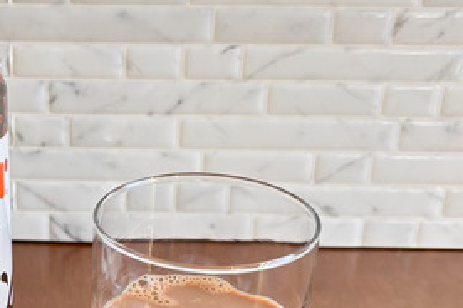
1. Quick question, how long is the glass rim near 205,268? No need to be exact. Reply in plain English.
The length of the glass rim near 205,268 is about 3 inches.
